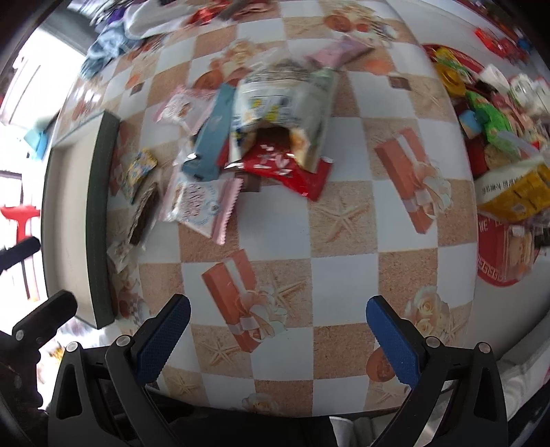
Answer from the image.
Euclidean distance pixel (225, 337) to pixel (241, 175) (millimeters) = 159
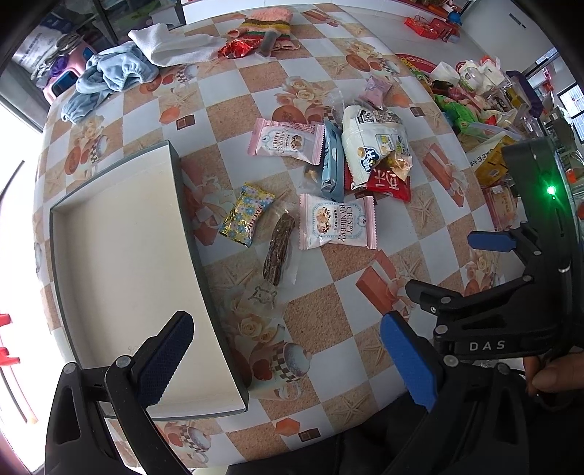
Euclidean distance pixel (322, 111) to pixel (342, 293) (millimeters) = 229
